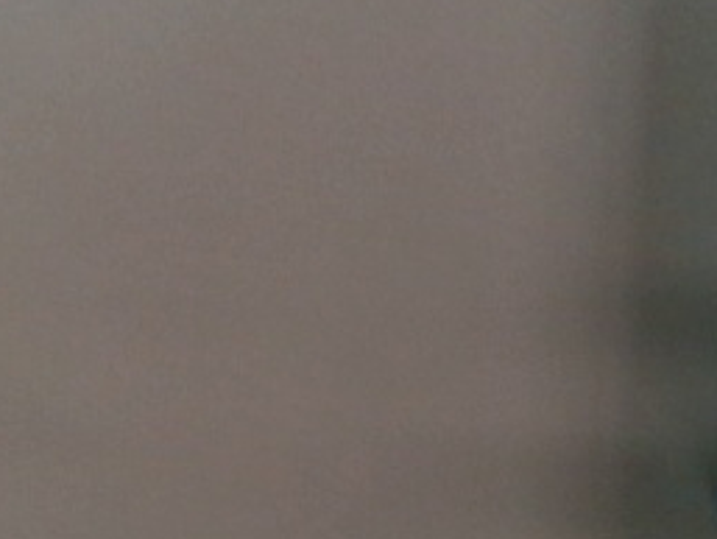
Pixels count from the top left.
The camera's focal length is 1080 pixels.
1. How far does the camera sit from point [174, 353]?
51.9 centimeters
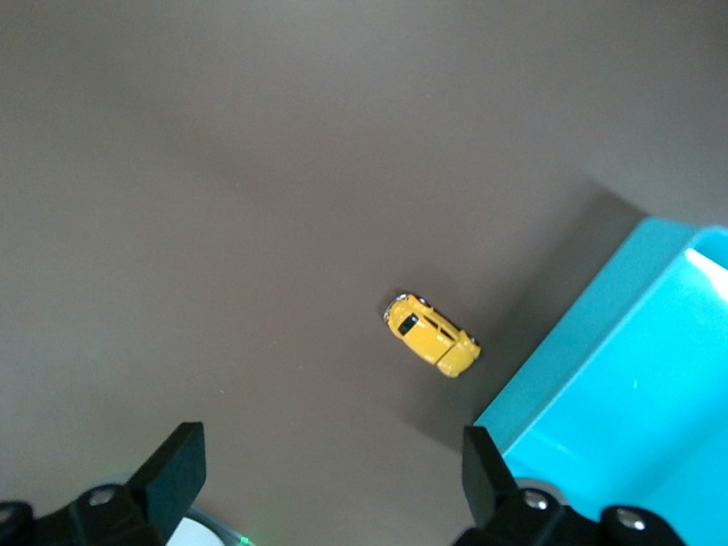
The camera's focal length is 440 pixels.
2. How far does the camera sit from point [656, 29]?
36.6 centimeters
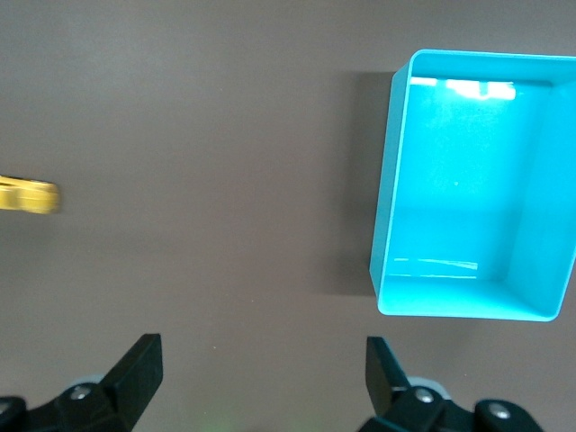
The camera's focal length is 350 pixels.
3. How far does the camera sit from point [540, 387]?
59.9 centimeters
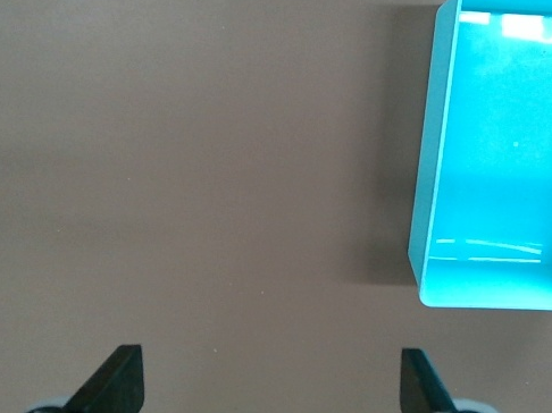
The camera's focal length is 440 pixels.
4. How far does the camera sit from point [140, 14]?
48.3 centimeters
